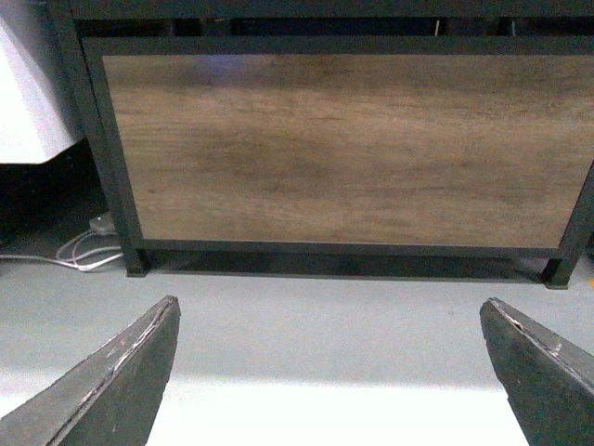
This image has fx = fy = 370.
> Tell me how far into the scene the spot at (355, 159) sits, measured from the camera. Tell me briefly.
Estimated at 72.9 cm.
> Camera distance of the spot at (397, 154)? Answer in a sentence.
It's about 72.2 cm away.
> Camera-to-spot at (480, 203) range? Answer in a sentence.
The camera is 76.9 cm from the spot at (480, 203).
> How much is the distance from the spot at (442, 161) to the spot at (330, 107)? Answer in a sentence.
I get 24.6 cm.
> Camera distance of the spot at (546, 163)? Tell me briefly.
71.9 cm from the camera.
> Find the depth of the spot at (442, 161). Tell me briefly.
72.6 cm or so.
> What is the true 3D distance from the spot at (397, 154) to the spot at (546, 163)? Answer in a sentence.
It's about 29.3 cm.
